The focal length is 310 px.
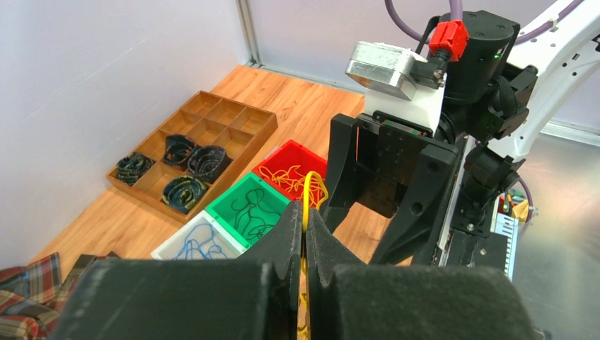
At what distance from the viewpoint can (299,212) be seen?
132mm

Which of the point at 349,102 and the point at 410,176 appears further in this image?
the point at 349,102

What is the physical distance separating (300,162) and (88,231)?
0.49m

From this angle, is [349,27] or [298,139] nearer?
[298,139]

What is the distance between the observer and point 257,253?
0.09 m

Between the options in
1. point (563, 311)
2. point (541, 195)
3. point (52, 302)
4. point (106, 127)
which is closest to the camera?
point (563, 311)

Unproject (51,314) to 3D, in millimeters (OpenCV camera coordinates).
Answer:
(-450, 249, 534)

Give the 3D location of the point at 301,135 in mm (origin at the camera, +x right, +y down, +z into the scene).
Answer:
(-9, -98, 799)

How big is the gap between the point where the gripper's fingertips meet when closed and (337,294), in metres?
0.11

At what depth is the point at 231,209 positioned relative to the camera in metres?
0.63

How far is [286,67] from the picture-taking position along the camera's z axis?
1052 millimetres

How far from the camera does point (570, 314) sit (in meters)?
0.49

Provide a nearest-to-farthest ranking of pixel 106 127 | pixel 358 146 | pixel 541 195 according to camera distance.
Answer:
1. pixel 358 146
2. pixel 541 195
3. pixel 106 127

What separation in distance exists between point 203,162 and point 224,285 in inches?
27.59

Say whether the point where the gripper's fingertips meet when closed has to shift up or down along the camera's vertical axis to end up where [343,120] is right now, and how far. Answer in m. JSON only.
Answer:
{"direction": "up", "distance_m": 0.060}

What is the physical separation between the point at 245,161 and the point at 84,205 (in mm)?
384

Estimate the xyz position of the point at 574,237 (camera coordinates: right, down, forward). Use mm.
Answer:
(512, 122, 573)

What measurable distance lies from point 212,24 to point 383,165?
818 mm

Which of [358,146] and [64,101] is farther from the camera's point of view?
[64,101]

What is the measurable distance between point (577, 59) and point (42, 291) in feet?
3.13

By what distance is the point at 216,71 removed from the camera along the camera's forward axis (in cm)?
94.8

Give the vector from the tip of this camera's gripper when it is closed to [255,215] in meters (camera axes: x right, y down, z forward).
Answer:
(-0.107, 0.072, 0.503)

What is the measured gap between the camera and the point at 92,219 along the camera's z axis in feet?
2.25

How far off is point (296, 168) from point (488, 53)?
19.19 inches

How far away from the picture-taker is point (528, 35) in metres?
0.32

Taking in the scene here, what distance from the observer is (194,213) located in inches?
24.70

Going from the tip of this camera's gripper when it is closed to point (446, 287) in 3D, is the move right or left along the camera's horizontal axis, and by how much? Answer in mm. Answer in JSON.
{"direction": "right", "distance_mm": 16}
